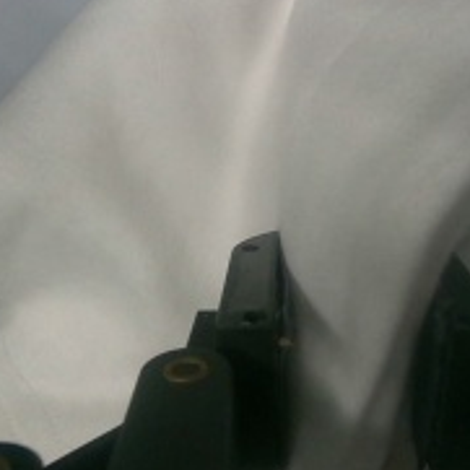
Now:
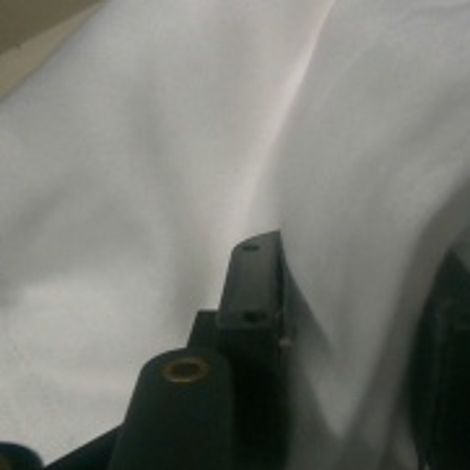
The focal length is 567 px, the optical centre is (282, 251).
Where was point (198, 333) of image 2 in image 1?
on the gripper
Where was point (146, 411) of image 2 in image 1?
on the gripper
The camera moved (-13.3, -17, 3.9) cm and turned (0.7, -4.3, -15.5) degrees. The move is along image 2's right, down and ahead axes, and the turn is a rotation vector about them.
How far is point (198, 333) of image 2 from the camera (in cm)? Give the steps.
Match in image 1: it moves with the camera, so can't triangulate
Depth: about 7.9 cm
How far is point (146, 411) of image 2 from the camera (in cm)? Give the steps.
Match in image 1: it moves with the camera, so can't triangulate
Depth: about 6.2 cm
